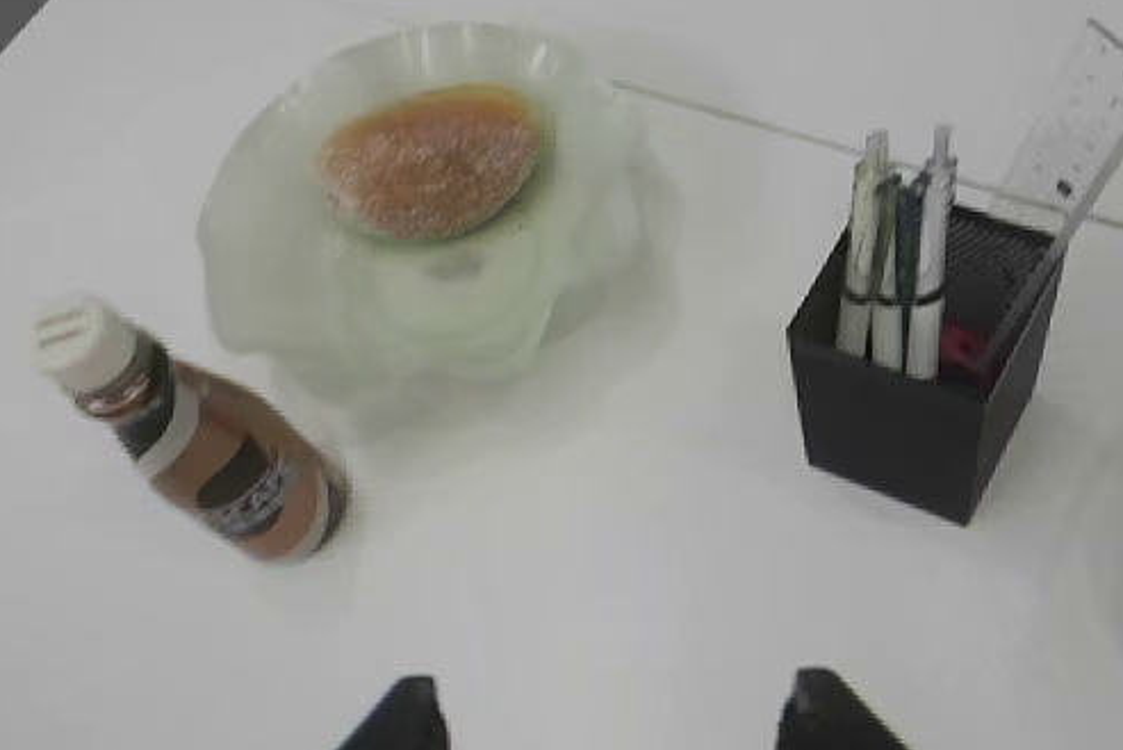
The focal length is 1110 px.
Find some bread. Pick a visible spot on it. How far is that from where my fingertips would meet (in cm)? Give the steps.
Where the fingertips would meet: pixel (606, 704), depth ≈ 12.1 cm
Bread: pixel (422, 169), depth ≈ 53.7 cm
Ahead = object depth − fingertip depth = 53.7 − 12.1 = 41.6 cm
Right of the fingertips ≈ -9.2 cm
Down from the fingertips ≈ -16.9 cm
Distance = √(ahead² + right² + down²) = √(41.6² + (-9.2)² + (-16.9)²) = 45.8 cm
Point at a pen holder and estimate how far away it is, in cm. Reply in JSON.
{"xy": [923, 443], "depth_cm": 40.8}
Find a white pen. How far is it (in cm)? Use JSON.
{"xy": [873, 165], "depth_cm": 38.0}
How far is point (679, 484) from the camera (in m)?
0.496
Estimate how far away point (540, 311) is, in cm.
54.5
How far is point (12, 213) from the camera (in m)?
0.675
